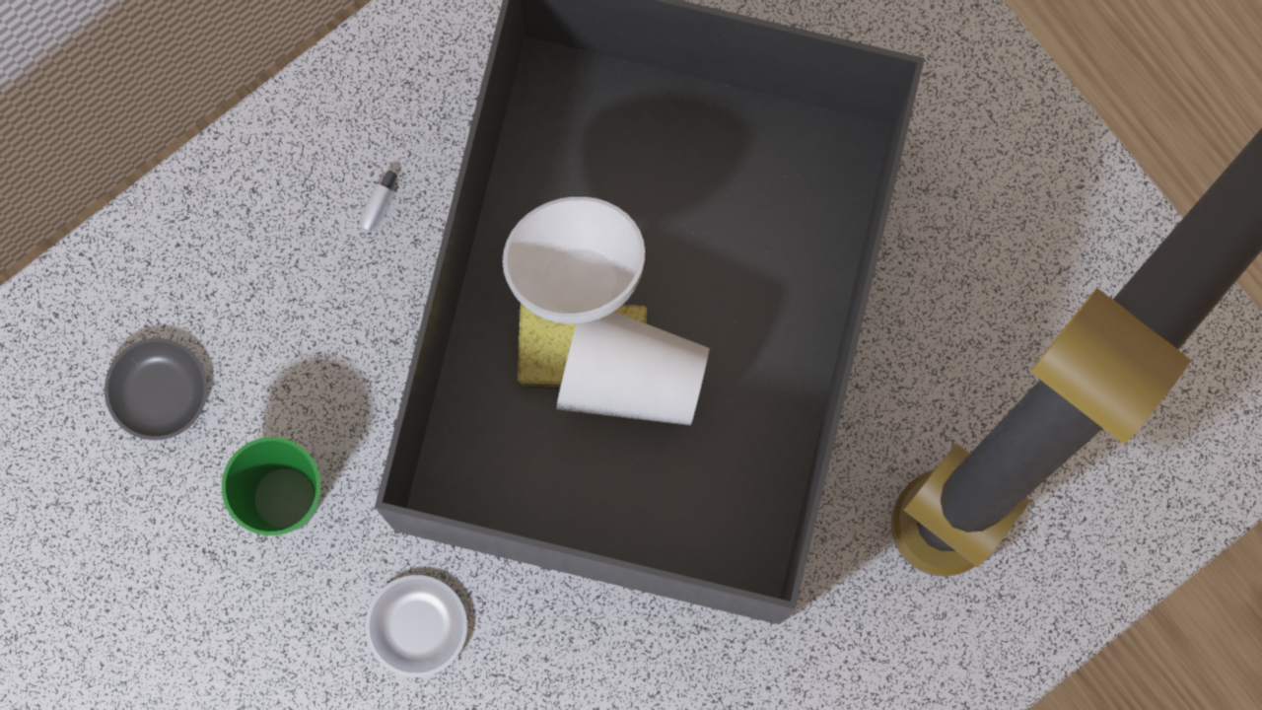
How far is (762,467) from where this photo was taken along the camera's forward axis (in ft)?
8.249

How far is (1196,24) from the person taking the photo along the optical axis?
3491 millimetres

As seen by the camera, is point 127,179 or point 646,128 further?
point 127,179

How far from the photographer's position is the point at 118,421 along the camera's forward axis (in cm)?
250.2

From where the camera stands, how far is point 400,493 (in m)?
2.427

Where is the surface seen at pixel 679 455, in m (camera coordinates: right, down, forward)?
(0.037, 0.076, 2.515)

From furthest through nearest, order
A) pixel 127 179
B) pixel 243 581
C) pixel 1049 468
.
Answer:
pixel 127 179
pixel 243 581
pixel 1049 468

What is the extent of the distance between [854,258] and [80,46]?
818 millimetres

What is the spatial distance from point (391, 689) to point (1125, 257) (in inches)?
25.61

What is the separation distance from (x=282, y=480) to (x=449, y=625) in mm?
168

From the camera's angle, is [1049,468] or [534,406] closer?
[1049,468]

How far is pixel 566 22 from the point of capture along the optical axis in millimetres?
2474

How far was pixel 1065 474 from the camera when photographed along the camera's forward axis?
99.13 inches

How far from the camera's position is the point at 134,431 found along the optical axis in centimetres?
250.1

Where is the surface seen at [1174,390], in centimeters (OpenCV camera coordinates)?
(41.6, 2.7, 252.7)

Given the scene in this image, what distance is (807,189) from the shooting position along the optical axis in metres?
2.542

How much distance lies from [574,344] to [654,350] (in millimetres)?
60

